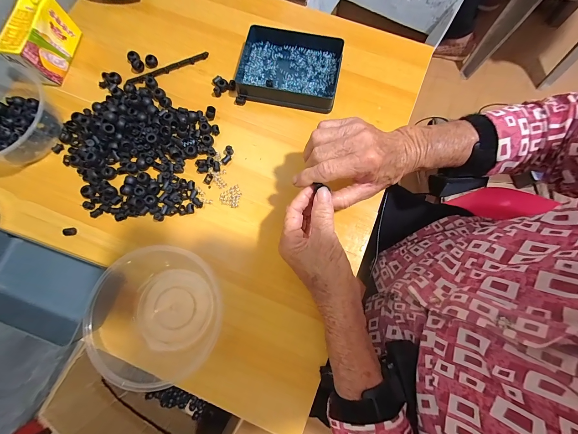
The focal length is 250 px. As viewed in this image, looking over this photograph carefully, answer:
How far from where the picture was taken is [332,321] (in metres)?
0.238

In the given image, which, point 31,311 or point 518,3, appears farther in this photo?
point 518,3

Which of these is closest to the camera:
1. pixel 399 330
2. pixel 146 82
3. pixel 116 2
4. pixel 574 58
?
pixel 399 330

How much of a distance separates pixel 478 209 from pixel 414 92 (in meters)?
0.209

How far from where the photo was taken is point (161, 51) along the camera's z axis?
16.35 inches

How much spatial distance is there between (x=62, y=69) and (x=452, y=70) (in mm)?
1216

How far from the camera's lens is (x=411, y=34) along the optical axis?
88.4 cm

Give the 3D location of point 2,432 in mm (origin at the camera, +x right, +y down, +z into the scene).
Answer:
(-750, 564, 667)

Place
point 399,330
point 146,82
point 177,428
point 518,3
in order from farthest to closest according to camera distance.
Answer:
point 518,3, point 177,428, point 146,82, point 399,330

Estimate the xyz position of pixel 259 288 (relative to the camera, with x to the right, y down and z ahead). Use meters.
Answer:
(-0.038, 0.093, 0.329)

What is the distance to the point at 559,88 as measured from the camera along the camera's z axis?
148.0cm

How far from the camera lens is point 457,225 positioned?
388 millimetres

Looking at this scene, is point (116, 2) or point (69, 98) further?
point (116, 2)

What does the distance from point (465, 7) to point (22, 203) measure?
1219mm

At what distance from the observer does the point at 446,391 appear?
214 millimetres

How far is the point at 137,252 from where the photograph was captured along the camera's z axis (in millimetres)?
285

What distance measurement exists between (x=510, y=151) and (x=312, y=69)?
11.30 inches

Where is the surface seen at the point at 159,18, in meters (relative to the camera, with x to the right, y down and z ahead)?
(-0.217, -0.334, 0.428)

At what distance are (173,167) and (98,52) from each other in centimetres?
25.4

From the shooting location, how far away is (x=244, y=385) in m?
0.300

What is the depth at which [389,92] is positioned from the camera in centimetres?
39.4

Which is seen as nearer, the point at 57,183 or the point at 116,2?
the point at 57,183

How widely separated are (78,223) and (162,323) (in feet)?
0.612
